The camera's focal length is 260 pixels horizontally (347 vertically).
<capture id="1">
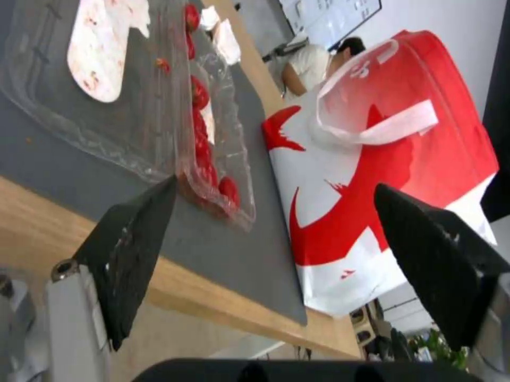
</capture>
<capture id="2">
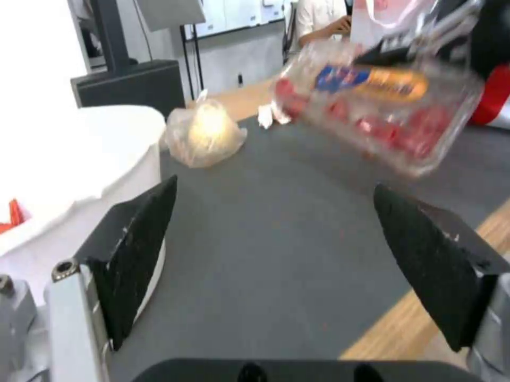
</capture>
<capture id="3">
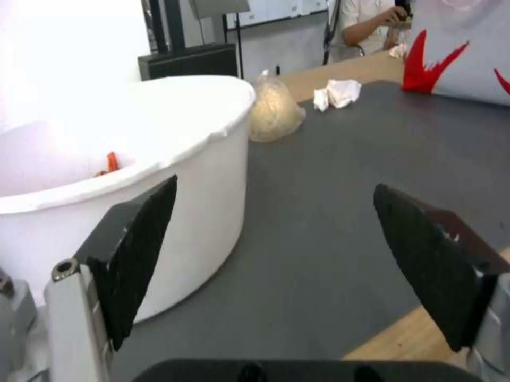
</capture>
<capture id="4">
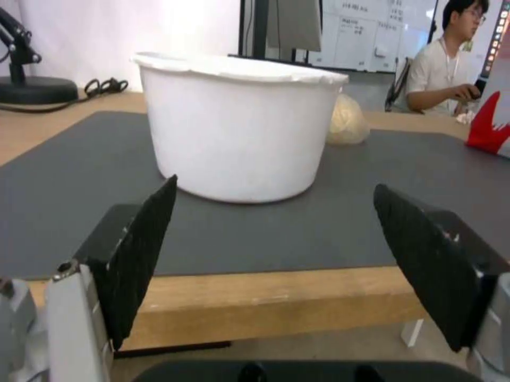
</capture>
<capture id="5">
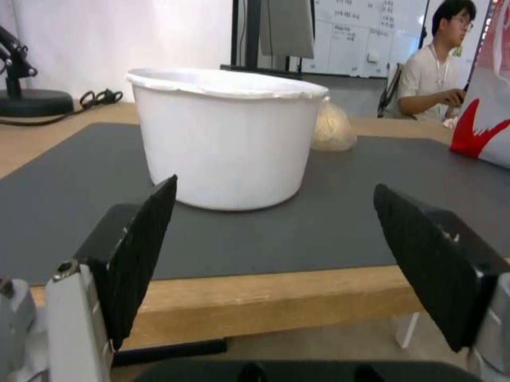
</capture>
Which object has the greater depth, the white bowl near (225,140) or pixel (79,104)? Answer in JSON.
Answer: {"result": "pixel (79,104)"}
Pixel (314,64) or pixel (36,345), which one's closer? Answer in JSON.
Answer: {"result": "pixel (36,345)"}
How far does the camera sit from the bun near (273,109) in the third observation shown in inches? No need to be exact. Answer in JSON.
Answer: {"result_in": 15}
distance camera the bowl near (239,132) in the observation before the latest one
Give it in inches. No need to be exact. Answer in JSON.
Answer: {"result_in": 8}
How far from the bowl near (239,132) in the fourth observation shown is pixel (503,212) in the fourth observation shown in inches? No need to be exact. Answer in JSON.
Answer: {"result_in": 12}
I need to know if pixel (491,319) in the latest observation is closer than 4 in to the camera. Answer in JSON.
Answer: {"result": true}
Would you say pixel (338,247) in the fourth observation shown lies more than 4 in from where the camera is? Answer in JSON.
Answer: {"result": true}
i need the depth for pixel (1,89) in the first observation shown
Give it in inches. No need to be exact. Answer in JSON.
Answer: {"result_in": 5}
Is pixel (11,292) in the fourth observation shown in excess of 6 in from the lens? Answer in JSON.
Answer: {"result": false}
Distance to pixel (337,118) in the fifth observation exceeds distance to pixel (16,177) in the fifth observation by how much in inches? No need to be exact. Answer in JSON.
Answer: {"result_in": 7}
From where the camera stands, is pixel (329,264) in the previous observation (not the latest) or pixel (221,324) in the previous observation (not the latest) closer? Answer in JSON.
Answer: {"result": "pixel (221,324) in the previous observation (not the latest)"}
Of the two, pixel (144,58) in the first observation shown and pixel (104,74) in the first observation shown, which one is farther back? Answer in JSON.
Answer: {"result": "pixel (144,58) in the first observation shown"}
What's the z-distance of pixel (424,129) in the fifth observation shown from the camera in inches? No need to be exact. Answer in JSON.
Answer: {"result_in": 30}
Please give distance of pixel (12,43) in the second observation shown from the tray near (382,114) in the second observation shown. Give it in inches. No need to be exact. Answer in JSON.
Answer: {"result_in": 27}
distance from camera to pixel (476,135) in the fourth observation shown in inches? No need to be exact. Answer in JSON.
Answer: {"result_in": 21}
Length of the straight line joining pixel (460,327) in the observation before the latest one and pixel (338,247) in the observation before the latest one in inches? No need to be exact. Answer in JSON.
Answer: {"result_in": 5}
